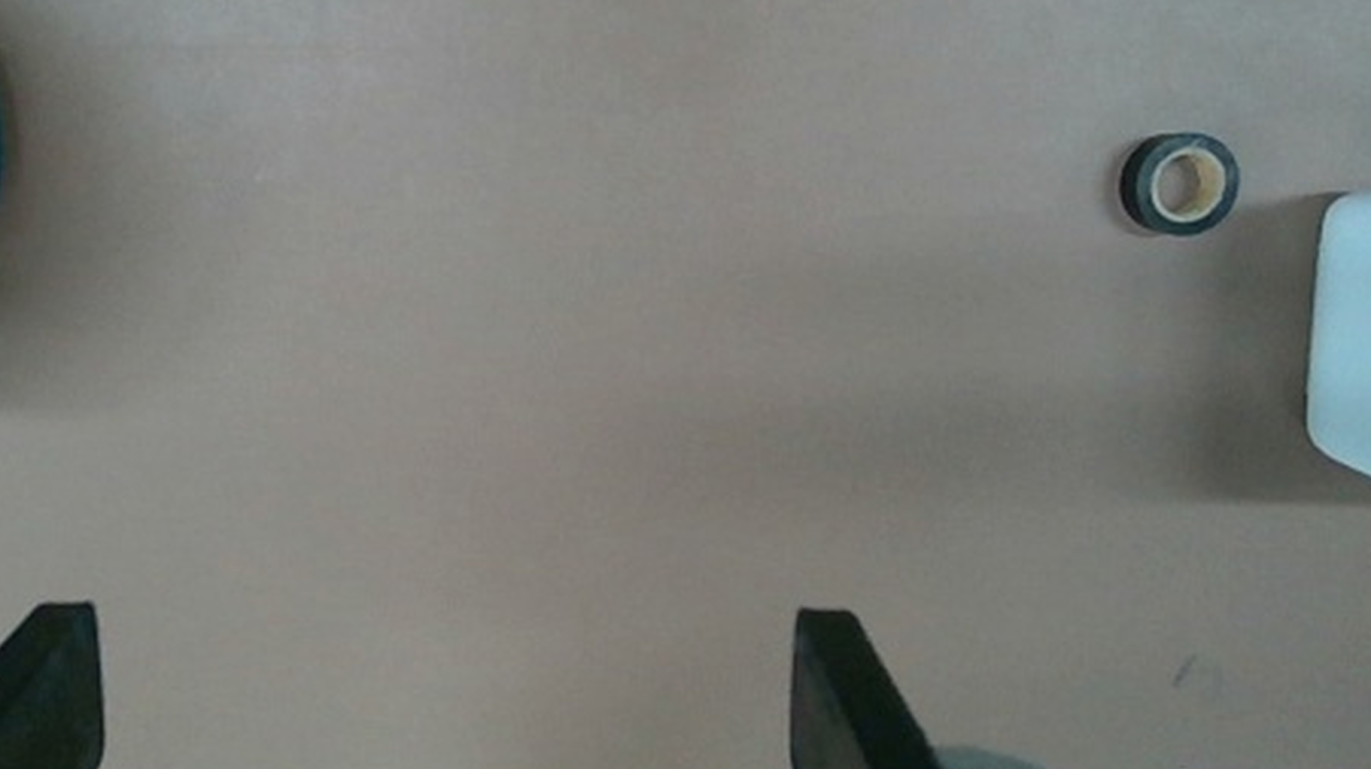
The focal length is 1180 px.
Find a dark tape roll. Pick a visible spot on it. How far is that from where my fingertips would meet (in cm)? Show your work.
Where the fingertips would meet: pixel (446, 686), depth ≈ 16.4 cm
Dark tape roll: pixel (1202, 159), depth ≈ 60.2 cm
Forward = object depth - fingertip depth = 60.2 - 16.4 = 43.8 cm
Right of the fingertips ≈ 36.1 cm
Down from the fingertips ≈ -10.4 cm
Distance = sqrt(forward^2 + right^2 + down^2) = sqrt(43.8^2 + 36.1^2 + (-10.4)^2) = 57.7 cm
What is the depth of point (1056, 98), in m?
0.612
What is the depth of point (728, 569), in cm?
64.1
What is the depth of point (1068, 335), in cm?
62.4
